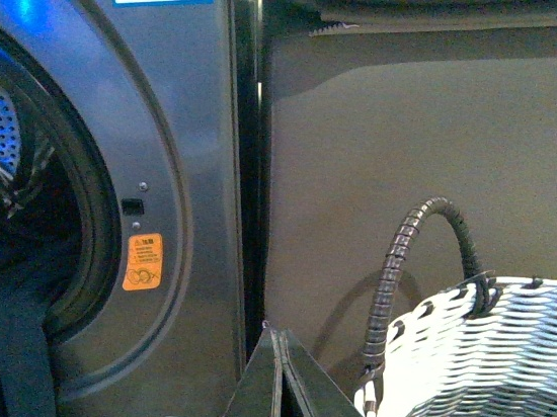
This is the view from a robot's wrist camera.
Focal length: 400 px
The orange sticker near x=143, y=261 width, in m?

approximately 0.03 m

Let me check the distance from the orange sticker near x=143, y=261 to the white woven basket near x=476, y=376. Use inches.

approximately 13 in

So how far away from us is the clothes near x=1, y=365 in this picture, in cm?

approximately 43 cm

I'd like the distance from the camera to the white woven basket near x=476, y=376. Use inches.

approximately 14 in

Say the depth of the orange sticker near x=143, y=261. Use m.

approximately 0.37 m

